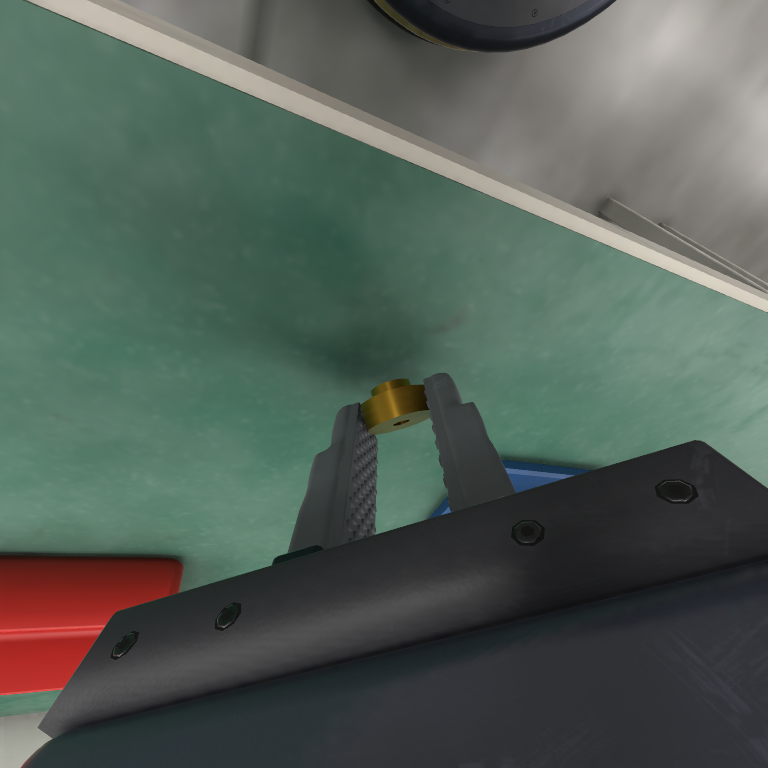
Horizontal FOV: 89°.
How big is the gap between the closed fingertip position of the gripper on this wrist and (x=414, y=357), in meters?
0.026

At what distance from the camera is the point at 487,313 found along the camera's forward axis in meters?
0.158

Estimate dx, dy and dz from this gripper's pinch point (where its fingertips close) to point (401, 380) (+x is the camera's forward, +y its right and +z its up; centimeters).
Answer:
(-0.9, 0.0, 1.2)

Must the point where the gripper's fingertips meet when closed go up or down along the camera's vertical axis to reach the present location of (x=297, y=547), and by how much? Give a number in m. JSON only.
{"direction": "down", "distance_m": 0.028}

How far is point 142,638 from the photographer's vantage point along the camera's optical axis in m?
0.067

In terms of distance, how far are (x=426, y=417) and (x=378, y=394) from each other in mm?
25

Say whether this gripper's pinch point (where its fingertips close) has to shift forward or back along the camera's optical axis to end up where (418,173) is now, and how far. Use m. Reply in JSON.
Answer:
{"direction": "back", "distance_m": 0.039}

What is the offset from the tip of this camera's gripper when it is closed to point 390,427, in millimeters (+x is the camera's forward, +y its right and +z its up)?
(-4, -4, -6)

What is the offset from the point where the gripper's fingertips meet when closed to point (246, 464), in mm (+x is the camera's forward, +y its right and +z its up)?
(44, -77, -31)

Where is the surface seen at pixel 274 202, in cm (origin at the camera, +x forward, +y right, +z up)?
(11.6, -3.3, 5.4)

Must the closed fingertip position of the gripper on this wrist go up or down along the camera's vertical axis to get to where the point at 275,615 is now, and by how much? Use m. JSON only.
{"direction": "down", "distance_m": 0.026}

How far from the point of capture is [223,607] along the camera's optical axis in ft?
0.219

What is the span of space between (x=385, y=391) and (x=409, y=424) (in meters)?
0.025

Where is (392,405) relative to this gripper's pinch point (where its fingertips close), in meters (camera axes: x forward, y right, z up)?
(-0.019, -0.003, 0.003)

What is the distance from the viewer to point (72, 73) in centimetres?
9.0

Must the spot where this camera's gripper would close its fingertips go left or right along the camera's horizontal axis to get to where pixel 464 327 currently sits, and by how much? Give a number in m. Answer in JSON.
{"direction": "right", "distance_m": 0.027}

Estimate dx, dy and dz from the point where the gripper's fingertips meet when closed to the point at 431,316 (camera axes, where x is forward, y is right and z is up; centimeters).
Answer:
(-0.2, 1.3, 3.7)

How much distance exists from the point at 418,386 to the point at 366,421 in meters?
0.023

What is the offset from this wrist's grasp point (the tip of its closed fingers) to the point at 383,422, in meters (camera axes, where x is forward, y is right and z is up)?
(-0.017, -0.006, -0.003)

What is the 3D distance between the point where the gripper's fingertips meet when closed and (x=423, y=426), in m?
0.049
